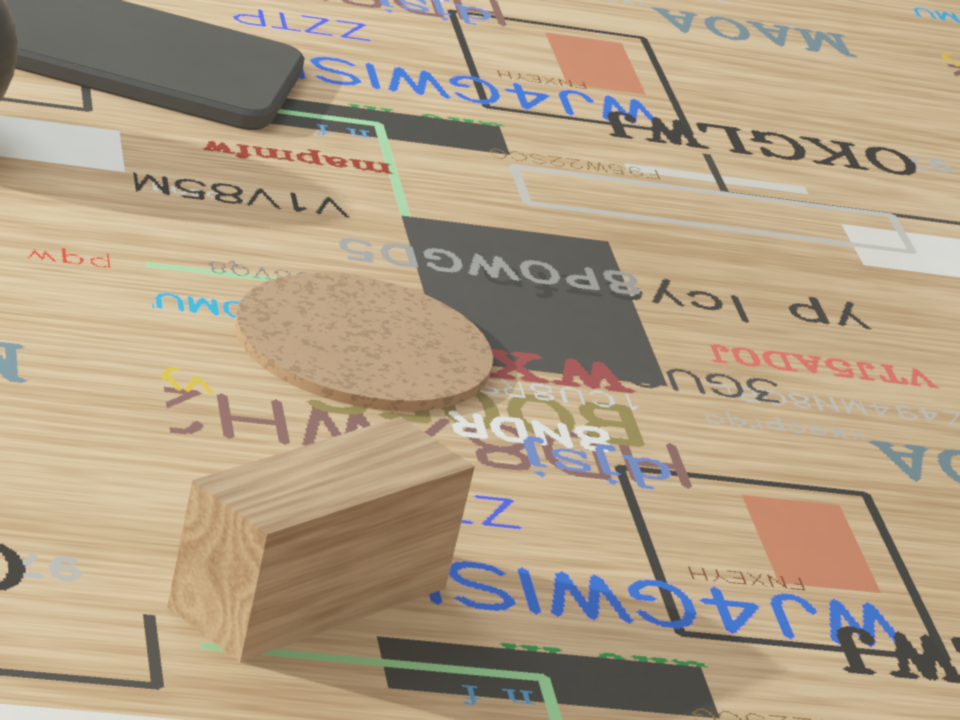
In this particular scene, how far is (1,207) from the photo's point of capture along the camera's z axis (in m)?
1.137

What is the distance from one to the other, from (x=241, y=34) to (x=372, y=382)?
267mm

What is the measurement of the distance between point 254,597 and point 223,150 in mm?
340

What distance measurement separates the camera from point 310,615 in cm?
93.3

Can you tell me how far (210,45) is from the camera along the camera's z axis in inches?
50.39

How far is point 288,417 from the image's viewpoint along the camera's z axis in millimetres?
1049

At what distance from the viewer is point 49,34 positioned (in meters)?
1.256

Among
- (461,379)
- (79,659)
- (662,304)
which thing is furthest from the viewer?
(662,304)

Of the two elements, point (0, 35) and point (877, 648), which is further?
point (0, 35)

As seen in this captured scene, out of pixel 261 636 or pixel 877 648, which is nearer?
pixel 261 636

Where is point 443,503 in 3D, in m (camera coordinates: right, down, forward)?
(-0.010, 0.041, 0.956)

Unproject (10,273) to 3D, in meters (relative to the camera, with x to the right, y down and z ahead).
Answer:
(-0.154, -0.028, 1.095)

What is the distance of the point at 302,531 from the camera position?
912 millimetres

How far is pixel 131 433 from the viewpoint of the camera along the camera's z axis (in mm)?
1019

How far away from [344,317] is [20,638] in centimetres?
23.6

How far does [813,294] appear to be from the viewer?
3.986ft

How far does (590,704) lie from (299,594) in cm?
8.8
